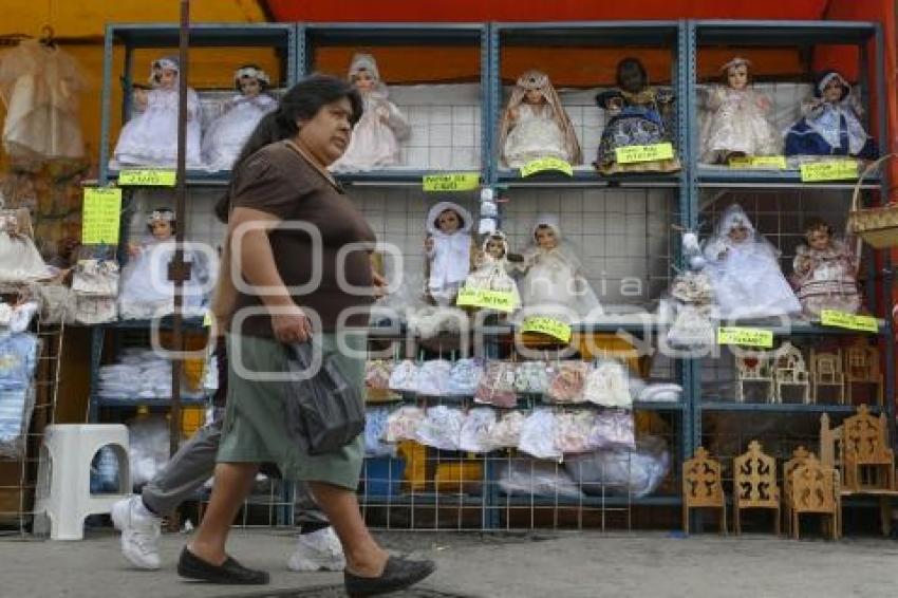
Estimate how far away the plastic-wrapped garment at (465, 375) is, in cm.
519.1
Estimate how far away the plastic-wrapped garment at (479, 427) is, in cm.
510.2
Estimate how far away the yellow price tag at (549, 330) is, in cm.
517.2
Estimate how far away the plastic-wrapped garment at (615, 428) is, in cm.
506.6
